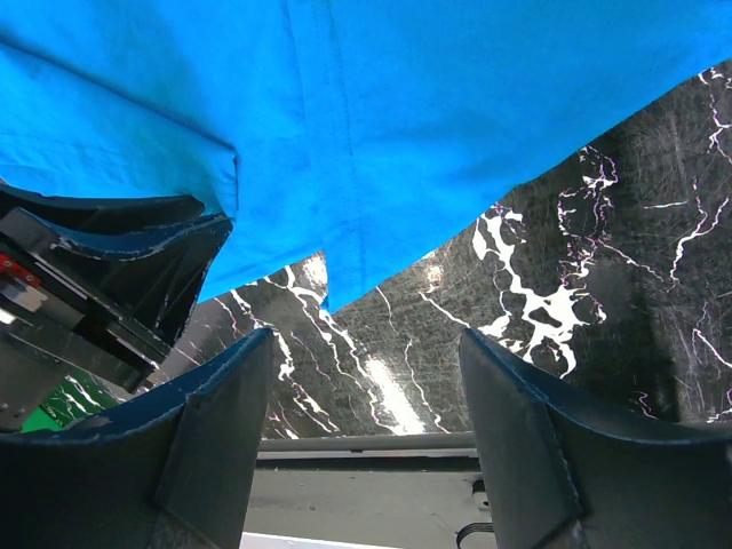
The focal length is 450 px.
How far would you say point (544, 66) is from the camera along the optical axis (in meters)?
0.167

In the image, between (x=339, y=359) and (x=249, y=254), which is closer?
(x=249, y=254)

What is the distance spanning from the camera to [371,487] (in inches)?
15.48

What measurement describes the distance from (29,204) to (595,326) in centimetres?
26.6

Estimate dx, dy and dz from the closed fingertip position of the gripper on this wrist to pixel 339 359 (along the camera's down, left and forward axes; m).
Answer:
(0.036, 0.020, 0.161)

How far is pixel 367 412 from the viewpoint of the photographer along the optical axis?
33.5cm

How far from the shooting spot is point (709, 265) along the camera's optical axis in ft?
0.643

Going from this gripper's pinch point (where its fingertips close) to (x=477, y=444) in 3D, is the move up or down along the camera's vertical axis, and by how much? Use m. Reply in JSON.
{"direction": "down", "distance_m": 0.028}

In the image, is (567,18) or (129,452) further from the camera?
(567,18)

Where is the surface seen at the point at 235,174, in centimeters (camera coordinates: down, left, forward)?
(-5.7, 7.4, 24.4)

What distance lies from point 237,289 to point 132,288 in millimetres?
105

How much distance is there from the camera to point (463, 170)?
0.650 feet

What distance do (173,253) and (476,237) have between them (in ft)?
0.487

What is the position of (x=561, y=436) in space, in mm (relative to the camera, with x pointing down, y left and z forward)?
(26, -31, 72)

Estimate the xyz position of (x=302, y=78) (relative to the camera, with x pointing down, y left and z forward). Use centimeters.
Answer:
(-8.8, 3.0, 19.5)

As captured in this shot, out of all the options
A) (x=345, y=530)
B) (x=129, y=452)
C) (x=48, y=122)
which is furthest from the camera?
(x=345, y=530)

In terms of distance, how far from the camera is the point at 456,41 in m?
0.172

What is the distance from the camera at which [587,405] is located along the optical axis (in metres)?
0.084

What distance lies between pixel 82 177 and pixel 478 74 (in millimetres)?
249

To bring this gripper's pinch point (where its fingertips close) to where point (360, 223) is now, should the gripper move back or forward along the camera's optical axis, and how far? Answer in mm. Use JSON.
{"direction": "forward", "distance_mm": 70}

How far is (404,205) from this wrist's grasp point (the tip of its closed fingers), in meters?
0.086

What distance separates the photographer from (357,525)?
1.445 ft

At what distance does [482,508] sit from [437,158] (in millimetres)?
282

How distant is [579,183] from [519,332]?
0.297 ft

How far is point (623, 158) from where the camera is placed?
18.2 centimetres

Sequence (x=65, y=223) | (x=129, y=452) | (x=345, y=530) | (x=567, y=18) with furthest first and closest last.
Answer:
(x=345, y=530) > (x=65, y=223) > (x=567, y=18) > (x=129, y=452)

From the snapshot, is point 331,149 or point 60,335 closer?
point 60,335
